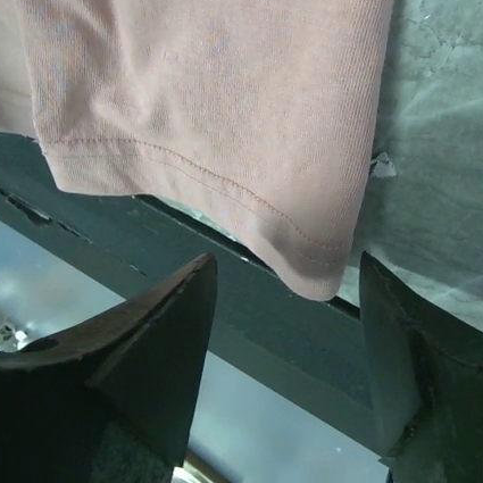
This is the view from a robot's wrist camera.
The fingertips would come level with the dusty pink t-shirt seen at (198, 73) after a forward move of 0.043 metres.
To line up with the dusty pink t-shirt, the gripper must shift left.
